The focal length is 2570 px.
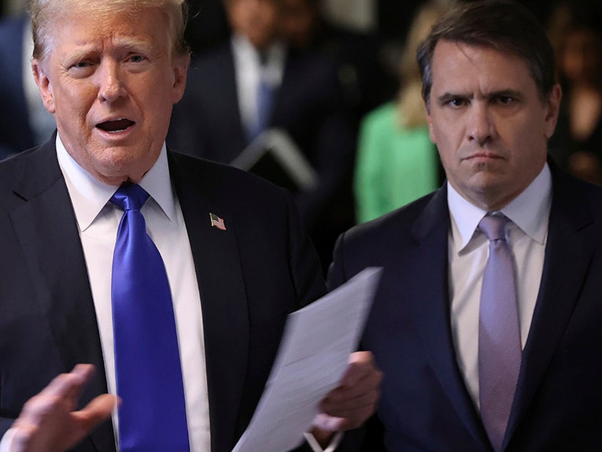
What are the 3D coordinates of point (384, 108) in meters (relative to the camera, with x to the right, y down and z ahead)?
(0.34, -0.48, 10.61)

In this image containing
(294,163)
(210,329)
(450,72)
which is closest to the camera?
(210,329)

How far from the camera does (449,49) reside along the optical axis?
519cm

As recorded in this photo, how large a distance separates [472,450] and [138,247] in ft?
2.83

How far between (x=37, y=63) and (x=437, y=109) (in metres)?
1.08

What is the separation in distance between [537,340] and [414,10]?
1012cm

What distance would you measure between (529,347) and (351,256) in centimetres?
60

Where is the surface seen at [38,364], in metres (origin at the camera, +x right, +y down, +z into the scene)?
(-0.43, 0.23, 4.23)

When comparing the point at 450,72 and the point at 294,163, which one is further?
the point at 294,163

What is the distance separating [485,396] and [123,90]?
1.06 meters

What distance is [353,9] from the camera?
15.0m

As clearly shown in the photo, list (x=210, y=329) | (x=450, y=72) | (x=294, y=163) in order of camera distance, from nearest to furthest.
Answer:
1. (x=210, y=329)
2. (x=450, y=72)
3. (x=294, y=163)

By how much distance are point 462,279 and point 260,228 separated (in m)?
0.63

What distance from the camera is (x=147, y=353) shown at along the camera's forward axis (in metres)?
4.27

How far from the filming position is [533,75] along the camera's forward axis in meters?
5.18

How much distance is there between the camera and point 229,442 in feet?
14.3

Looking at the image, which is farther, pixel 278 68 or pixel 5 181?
pixel 278 68

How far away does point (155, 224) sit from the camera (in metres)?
4.55

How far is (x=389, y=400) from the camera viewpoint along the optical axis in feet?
16.7

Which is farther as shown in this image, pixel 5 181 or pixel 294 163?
pixel 294 163

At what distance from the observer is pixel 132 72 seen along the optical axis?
4.33 metres

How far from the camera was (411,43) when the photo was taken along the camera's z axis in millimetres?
10460

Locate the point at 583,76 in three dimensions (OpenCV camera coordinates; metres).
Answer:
(1.19, -0.63, 10.86)
